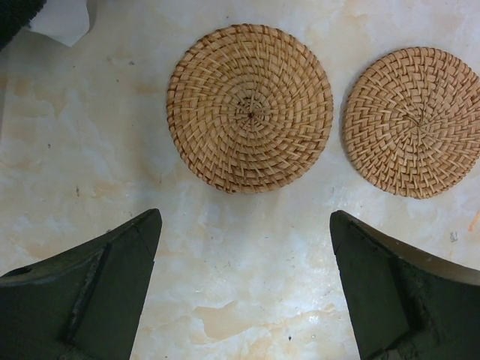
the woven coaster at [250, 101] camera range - 18.6 centimetres
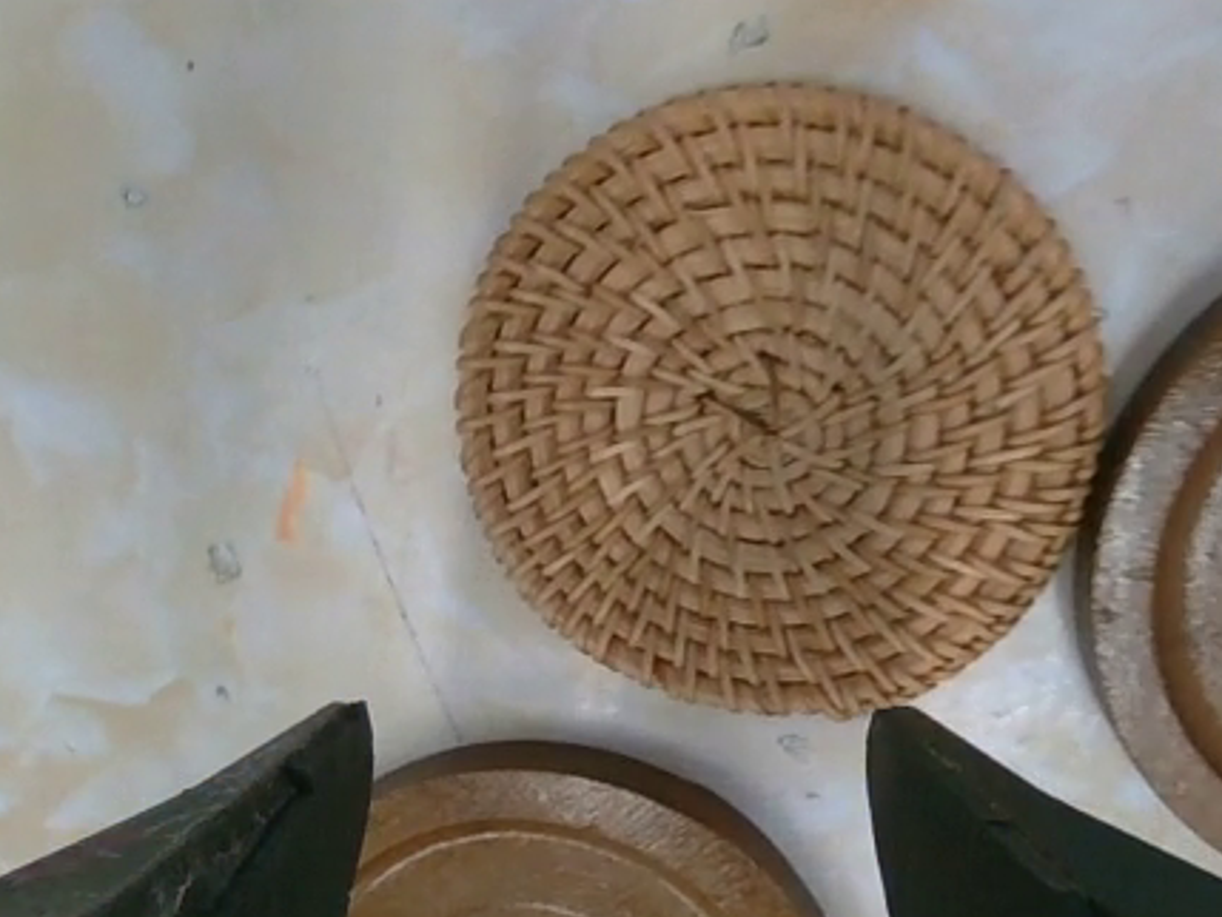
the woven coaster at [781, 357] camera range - 16.8 centimetres
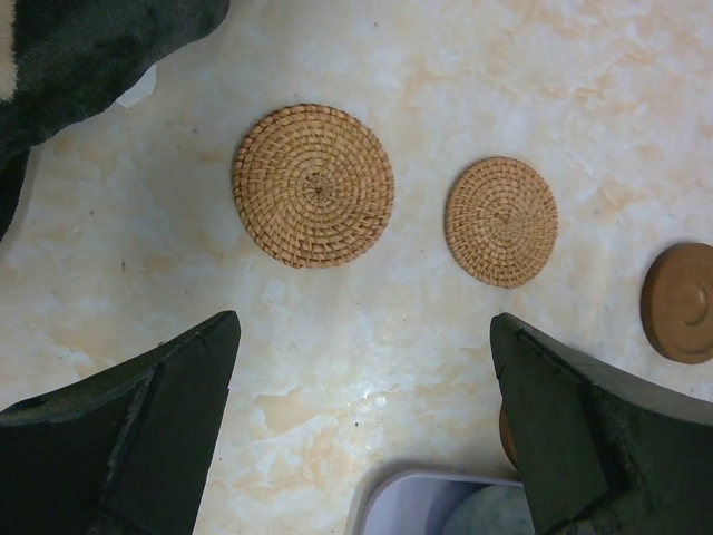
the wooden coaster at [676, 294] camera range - 38.0 centimetres
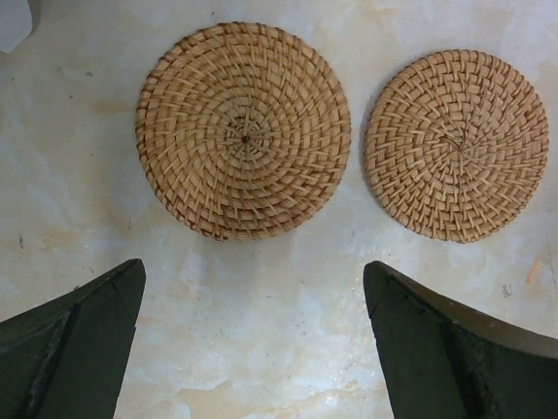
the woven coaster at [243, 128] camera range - 18.8 centimetres
